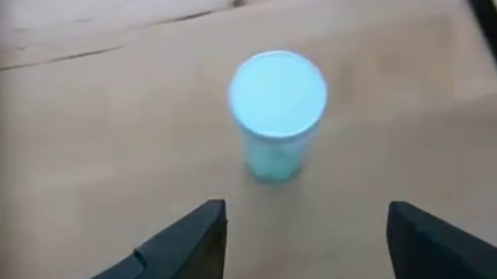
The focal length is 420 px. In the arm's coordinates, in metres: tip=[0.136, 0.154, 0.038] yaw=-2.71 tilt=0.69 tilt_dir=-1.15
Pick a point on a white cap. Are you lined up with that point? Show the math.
White cap: pixel (278, 85)
Spot straight below the gripper: (301, 246)
Error right in the image ≈ -0.010 m
Error up in the image ≈ 0.035 m
Image right, in the arm's axes = (cos(yaw), sin(yaw)) = (cos(-2.71), sin(-2.71)) = (-0.908, -0.418)
Image up, in the arm's axes = (-sin(yaw), cos(yaw)) = (0.418, -0.908)
Move = error right · image right + error up · image up = -0.010 · (-0.908, -0.418) + 0.035 · (0.418, -0.908) = (0.024, -0.028) m
New position = tip + move = (0.136, 0.154) + (0.024, -0.028) = (0.160, 0.126) m
Distance to move = √(0.024² + (-0.028)²) = 0.037 m
Lined up (within 0.02 m)? 0.037 ≥ 0.02, so no
